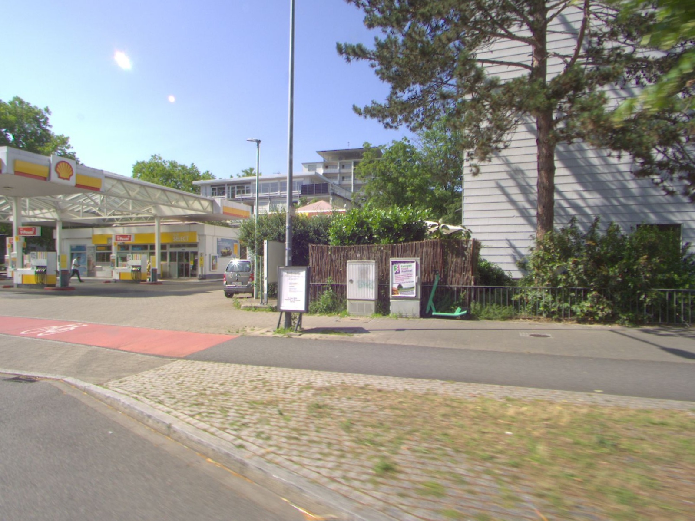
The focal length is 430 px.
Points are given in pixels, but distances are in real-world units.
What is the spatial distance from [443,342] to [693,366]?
11.7ft

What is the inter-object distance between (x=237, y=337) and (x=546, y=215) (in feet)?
32.1

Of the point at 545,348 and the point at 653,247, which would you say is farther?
the point at 653,247

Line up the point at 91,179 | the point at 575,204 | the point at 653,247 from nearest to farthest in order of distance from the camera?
the point at 653,247
the point at 575,204
the point at 91,179

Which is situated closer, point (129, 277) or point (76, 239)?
point (129, 277)

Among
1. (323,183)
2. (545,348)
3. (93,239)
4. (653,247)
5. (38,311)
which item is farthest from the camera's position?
(323,183)

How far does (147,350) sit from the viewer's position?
746cm

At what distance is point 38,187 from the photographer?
2062 cm

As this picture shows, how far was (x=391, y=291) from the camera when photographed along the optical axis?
1081 centimetres

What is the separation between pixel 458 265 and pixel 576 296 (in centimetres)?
277

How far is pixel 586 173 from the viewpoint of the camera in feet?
49.5

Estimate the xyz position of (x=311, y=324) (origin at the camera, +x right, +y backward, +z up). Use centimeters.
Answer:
(-85, -986, -144)

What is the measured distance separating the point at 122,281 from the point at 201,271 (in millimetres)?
5969

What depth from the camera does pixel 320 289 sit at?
11942mm

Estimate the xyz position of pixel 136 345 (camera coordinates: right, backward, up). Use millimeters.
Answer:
(-3964, -7776, -1540)

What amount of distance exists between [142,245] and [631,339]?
3891 centimetres

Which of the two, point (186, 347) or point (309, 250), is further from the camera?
point (309, 250)

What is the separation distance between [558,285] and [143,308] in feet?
38.1

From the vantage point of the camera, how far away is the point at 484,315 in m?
10.5

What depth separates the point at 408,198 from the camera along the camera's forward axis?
47901 mm

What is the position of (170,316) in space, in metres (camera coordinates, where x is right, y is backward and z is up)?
(-4.86, -11.43, -1.46)

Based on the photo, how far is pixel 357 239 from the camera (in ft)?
41.3

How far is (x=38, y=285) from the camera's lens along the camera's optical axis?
22538 mm
